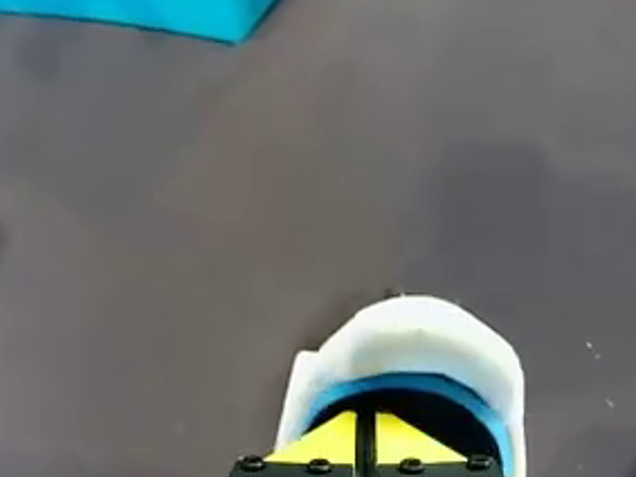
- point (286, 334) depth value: 216 millimetres
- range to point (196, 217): 240 millimetres
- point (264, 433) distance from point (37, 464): 126 millimetres
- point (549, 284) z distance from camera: 218 millimetres
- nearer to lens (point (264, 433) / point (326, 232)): point (264, 433)
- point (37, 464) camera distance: 193 millimetres
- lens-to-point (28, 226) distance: 244 millimetres
